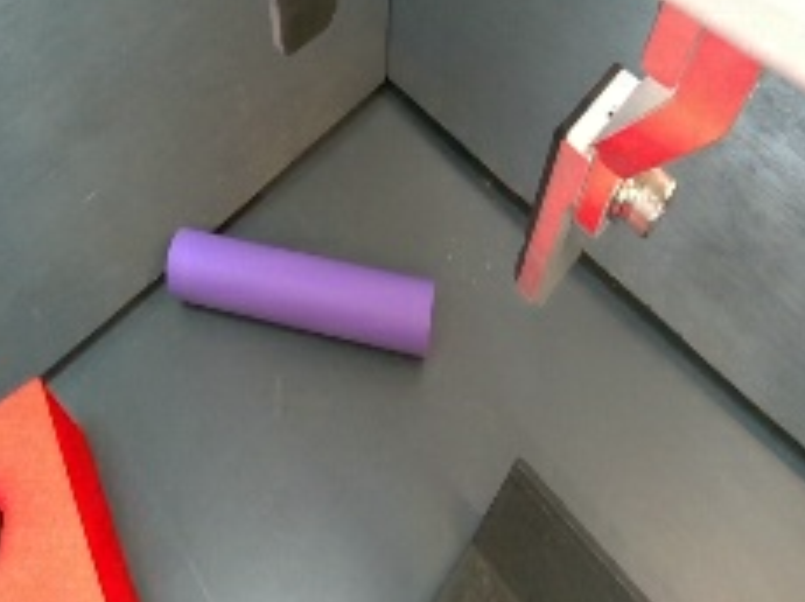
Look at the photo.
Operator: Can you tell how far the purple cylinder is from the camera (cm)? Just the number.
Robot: 30.6
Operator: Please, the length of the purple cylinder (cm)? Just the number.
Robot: 14.5
